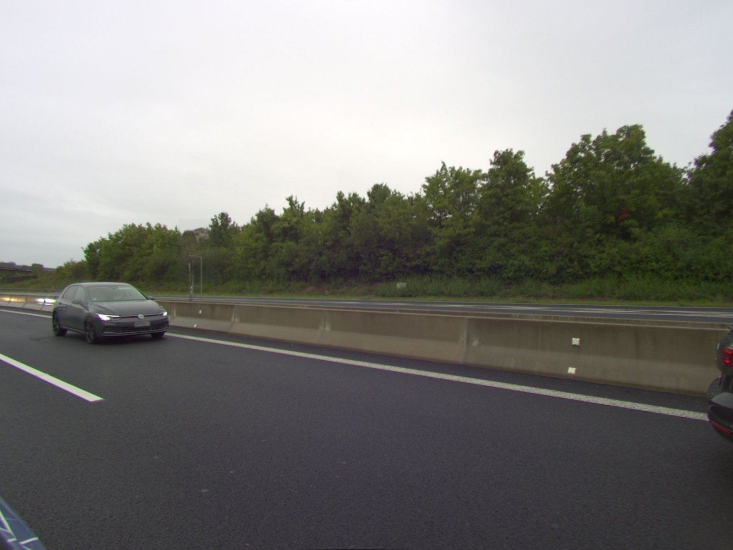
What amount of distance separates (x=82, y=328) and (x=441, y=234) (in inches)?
1177

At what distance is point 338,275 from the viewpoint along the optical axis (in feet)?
152

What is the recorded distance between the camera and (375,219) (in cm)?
4140

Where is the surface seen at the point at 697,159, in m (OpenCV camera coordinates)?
(23.55, -7.97, 33.18)

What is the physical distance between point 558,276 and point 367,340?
28361mm

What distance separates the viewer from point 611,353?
640 centimetres

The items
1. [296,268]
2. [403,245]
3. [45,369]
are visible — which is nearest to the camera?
[45,369]

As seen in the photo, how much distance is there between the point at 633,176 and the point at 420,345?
1500 inches

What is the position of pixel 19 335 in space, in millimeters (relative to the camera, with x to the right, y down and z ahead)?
(-10056, 1691, 12977)

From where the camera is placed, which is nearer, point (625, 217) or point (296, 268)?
point (625, 217)

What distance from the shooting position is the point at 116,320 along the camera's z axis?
11.1 m

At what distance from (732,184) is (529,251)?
12789 mm

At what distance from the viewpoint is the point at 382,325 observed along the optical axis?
29.8ft

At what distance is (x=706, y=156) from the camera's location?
32763 millimetres

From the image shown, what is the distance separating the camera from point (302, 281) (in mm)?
48138

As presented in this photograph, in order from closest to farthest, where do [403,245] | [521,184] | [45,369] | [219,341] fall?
[45,369] < [219,341] < [521,184] < [403,245]

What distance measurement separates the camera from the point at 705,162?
3278 centimetres

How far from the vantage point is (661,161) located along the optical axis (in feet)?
127

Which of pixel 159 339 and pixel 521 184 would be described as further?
pixel 521 184

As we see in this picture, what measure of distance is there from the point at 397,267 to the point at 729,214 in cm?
2449

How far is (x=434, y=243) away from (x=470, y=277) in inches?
198

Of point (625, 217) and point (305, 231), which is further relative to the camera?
point (305, 231)

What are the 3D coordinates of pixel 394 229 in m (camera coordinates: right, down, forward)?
(2.48, -3.91, 40.58)
